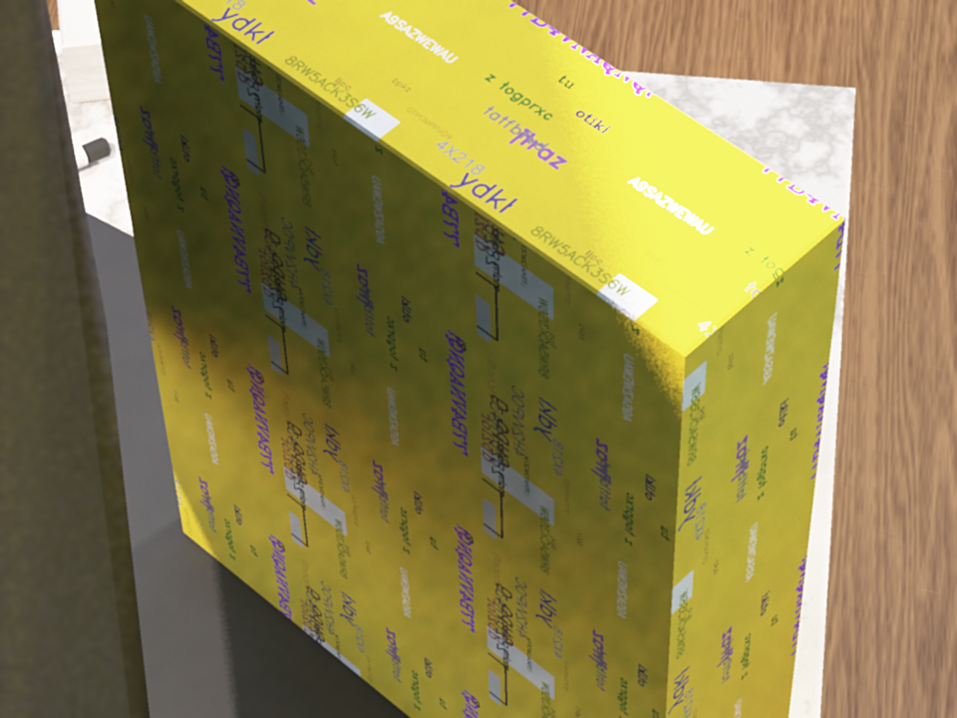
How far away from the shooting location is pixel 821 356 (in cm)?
73.2

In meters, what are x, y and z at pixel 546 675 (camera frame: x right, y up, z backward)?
(0.019, -0.090, -0.829)

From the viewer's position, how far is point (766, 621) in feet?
2.65

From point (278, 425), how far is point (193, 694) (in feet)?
0.38

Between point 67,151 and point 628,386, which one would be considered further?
point 67,151

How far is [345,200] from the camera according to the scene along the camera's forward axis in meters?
0.74

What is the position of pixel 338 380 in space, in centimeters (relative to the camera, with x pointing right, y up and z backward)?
(-3.9, -0.6, -81.2)

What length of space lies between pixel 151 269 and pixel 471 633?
143mm

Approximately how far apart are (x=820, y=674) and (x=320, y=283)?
0.25 meters

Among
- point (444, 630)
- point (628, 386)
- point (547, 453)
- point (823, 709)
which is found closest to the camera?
point (628, 386)

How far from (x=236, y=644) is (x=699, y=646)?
0.701ft

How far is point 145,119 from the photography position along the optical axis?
802mm

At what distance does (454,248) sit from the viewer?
719mm

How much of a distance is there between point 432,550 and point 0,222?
0.36m

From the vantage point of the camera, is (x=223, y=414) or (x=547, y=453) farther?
(x=223, y=414)

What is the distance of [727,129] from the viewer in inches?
42.75

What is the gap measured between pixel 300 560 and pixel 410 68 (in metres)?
0.23

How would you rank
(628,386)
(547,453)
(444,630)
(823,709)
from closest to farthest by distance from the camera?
(628,386) → (547,453) → (444,630) → (823,709)

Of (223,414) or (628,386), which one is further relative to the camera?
(223,414)

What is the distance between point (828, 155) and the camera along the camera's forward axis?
1076 millimetres

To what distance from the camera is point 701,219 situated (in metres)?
0.69

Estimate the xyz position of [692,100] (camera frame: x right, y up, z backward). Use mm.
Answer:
(80, 97, -1096)

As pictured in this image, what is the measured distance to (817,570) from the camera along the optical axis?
958 mm
